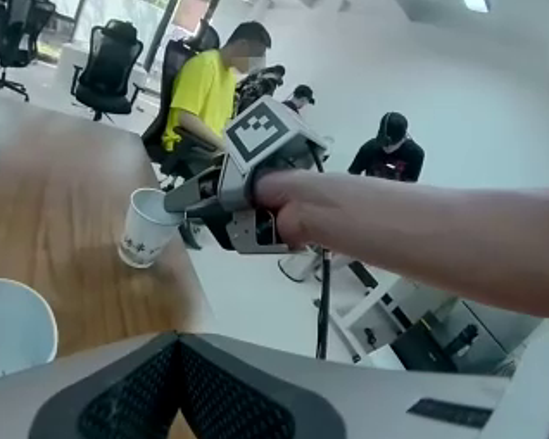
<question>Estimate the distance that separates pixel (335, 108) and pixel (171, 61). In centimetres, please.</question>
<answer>around 277.1 cm</answer>
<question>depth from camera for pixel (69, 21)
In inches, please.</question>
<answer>around 113.2 in</answer>
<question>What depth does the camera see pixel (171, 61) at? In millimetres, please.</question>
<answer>around 1112 mm</answer>
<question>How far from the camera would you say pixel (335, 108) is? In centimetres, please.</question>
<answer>around 344.9 cm</answer>
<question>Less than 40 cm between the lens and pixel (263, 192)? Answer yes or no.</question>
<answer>yes</answer>
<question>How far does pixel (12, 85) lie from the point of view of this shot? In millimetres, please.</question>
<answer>around 1538 mm</answer>
